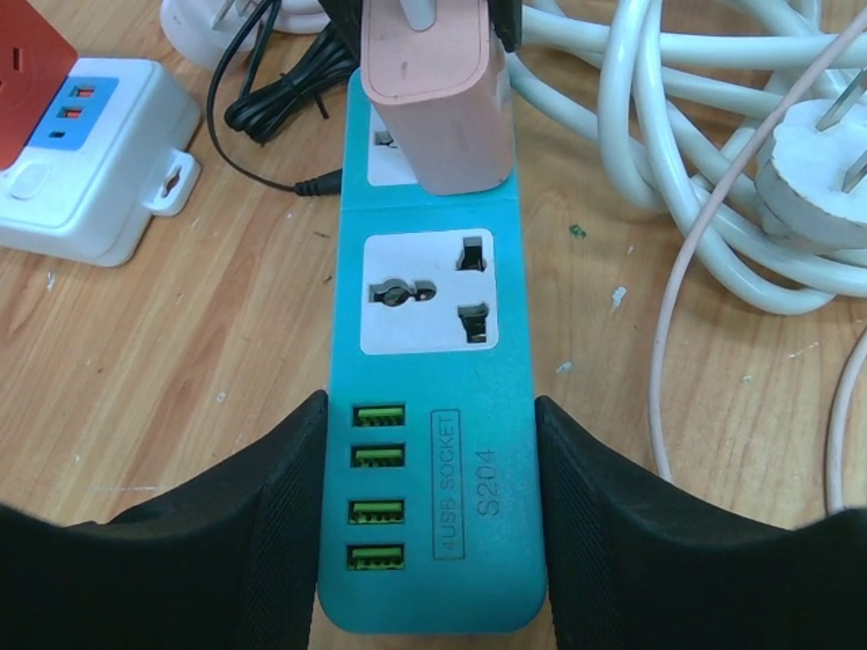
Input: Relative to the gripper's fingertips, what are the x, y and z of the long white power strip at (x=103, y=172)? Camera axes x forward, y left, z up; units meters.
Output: (0.057, 0.120, 0.075)
